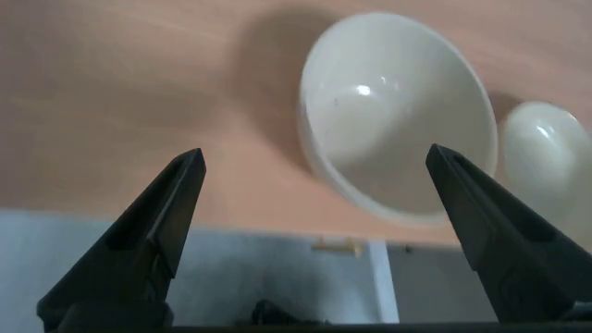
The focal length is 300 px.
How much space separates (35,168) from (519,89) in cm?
37.7

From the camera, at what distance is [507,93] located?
27.5cm

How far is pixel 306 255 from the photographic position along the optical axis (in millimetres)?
967

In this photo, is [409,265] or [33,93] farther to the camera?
[409,265]

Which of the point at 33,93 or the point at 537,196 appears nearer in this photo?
the point at 33,93

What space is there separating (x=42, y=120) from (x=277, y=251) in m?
0.83

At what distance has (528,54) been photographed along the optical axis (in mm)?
301

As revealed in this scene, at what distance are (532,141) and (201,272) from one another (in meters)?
0.83

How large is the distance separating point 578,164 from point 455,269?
0.40 meters

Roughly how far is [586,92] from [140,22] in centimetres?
42.2

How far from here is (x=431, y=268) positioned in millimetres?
683

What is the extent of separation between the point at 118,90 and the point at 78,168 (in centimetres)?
5.1

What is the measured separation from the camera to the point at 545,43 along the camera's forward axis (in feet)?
1.03

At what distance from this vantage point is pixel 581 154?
282 mm

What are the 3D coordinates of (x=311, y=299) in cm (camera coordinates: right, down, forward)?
(5.0, 41.0, 95.8)

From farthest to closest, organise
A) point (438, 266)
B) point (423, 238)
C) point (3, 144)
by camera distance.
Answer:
point (438, 266) > point (423, 238) > point (3, 144)

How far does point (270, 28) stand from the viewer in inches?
8.59

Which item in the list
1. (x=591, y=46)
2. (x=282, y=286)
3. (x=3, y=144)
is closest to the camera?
(x=3, y=144)

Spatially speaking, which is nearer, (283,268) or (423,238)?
(423,238)

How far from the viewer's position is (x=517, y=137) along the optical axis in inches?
10.60

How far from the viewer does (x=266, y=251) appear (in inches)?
36.68

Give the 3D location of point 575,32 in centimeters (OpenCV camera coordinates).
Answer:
(31.6, -15.6, 33.7)

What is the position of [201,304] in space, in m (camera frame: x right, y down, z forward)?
(-0.270, 0.384, 0.857)
